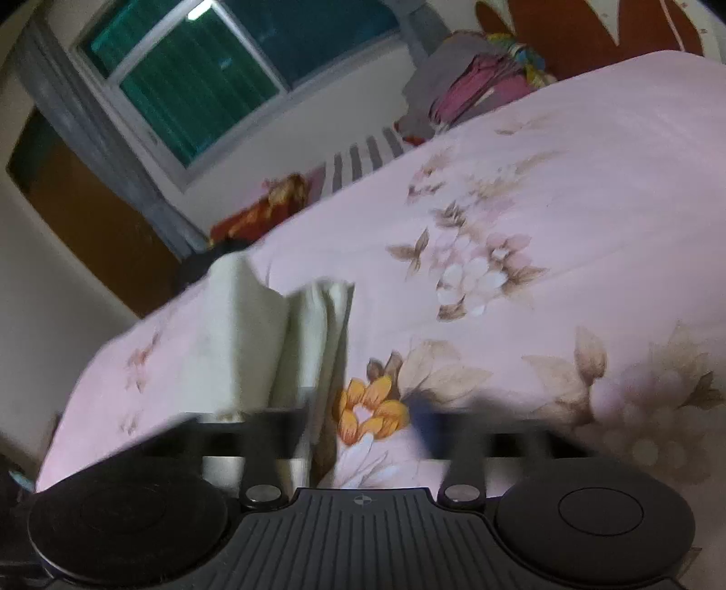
1. If you stretched a string from point (419, 199) straight to the grey curtain near (105, 150), how long would it be?
about 1932 millimeters
2. Between point (519, 123) and point (114, 133), how far is it?
about 2040 millimeters
3. Which of the grey curtain near (105, 150) and point (519, 123) is at the greater distance from the camera?
the grey curtain near (105, 150)
